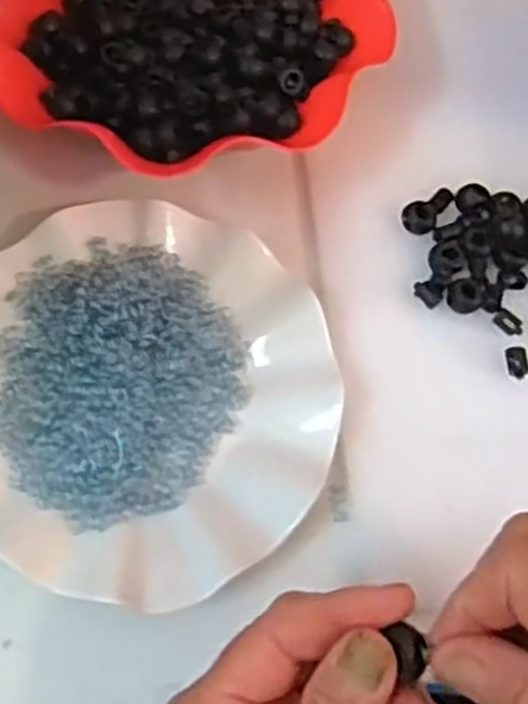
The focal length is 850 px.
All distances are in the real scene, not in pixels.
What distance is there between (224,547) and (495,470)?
4.96 inches

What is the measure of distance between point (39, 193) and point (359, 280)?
0.180 m

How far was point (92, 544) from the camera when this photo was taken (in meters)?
0.365

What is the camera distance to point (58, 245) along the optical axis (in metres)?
0.413

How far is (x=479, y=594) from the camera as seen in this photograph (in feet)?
0.935

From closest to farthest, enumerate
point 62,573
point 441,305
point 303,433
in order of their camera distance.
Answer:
point 62,573, point 303,433, point 441,305

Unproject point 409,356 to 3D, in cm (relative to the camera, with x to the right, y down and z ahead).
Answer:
(7.0, 0.1, 42.3)

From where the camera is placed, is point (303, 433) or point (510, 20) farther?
point (510, 20)

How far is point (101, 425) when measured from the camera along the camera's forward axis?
0.386 m

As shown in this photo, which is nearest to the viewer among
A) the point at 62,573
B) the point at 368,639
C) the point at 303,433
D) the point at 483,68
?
the point at 368,639

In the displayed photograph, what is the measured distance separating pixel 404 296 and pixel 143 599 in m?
0.193

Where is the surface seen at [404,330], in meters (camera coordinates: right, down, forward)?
(0.069, -0.012, 0.429)

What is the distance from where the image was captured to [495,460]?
40.1cm

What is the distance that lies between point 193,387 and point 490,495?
0.139 meters

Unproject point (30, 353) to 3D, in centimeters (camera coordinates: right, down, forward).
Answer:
(-11.1, 0.1, 39.7)

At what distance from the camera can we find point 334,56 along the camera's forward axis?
1.477ft

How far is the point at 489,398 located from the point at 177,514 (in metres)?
0.156

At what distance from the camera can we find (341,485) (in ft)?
1.326

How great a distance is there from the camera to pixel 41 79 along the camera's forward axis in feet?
1.440

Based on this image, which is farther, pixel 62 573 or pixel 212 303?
pixel 212 303

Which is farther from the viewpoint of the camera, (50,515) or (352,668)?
(50,515)

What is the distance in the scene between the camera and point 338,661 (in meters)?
0.290

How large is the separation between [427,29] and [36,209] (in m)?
0.266
